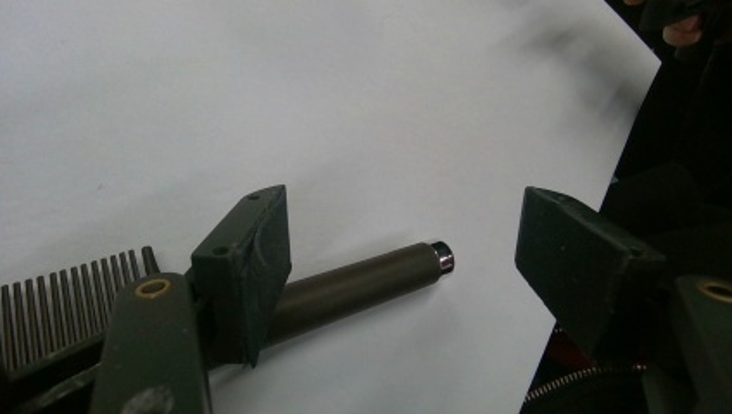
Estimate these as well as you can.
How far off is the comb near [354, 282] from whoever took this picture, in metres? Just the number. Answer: 0.139
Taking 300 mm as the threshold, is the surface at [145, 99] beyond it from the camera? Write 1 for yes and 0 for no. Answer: 0
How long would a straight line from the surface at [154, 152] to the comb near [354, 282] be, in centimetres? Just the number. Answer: 9.3
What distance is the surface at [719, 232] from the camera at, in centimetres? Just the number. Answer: 22.5
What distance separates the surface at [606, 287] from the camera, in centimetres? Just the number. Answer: 7.2
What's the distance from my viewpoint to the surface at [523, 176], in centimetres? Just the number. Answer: 24.4
